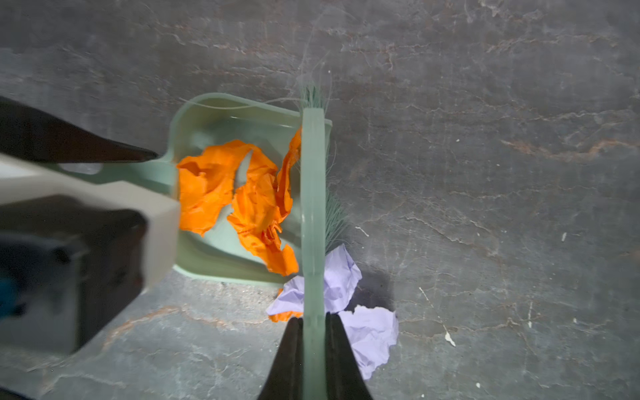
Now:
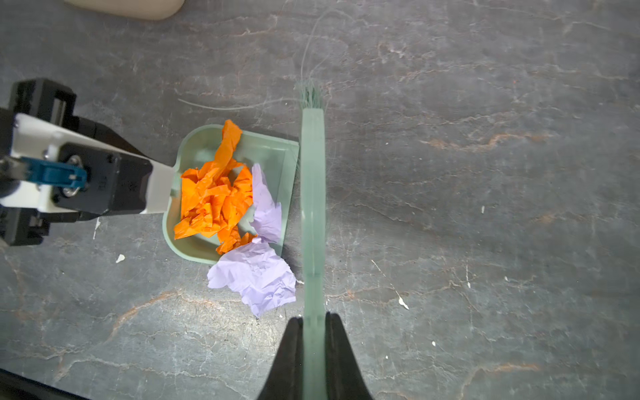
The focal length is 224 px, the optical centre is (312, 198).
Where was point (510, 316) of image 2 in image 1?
[570, 362]
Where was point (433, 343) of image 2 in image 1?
[477, 385]
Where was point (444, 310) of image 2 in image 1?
[496, 350]
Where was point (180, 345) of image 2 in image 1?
[185, 367]
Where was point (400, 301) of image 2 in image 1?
[447, 337]
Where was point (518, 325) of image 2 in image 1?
[577, 372]
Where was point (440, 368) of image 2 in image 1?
out of view
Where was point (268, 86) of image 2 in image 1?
[307, 43]
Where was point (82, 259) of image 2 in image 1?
hidden
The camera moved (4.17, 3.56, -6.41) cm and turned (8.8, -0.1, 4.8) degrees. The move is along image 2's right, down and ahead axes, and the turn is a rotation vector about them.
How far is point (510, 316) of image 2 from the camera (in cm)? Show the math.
Match in image 1: (570, 362)
Lens distortion: small, but non-square pixels can throw off triangulation
Depth by eye ≈ 26.8 cm
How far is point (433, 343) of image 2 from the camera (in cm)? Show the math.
Match in image 1: (477, 385)
Lens distortion: small, but non-square pixels can throw off triangulation
Depth by eye ≈ 26.1 cm
